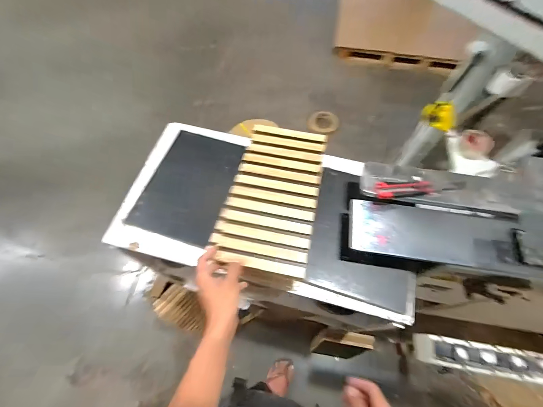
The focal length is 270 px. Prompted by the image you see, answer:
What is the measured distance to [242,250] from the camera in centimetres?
56.4

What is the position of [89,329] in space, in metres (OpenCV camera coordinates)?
(-0.964, 0.668, 1.427)

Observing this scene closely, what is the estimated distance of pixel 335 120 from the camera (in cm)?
204.0

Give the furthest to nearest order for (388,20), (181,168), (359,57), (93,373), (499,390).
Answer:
(359,57) > (388,20) > (93,373) > (499,390) > (181,168)

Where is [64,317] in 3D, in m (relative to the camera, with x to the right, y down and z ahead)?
(-1.075, 0.594, 1.398)

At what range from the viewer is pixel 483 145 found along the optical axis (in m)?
1.053

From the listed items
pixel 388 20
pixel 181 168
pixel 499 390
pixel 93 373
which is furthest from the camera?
pixel 388 20

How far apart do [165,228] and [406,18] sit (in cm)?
220.3

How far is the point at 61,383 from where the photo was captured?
1.321 meters

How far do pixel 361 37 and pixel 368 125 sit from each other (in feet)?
2.251

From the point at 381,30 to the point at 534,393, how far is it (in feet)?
7.716

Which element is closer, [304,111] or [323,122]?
[323,122]

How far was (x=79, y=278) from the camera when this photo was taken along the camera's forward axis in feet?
4.657

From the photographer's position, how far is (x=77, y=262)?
141.7 centimetres

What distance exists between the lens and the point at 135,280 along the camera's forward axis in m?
1.445

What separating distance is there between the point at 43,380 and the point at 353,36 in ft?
9.712

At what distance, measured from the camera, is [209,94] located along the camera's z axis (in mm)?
2396

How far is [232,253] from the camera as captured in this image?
553mm

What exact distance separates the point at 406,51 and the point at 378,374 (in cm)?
212.6

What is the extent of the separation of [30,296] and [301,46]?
2558 mm

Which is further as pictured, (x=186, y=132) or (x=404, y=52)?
(x=404, y=52)

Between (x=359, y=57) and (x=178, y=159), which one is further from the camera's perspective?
(x=359, y=57)

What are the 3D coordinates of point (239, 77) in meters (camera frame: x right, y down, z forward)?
(-0.286, -1.141, 2.435)
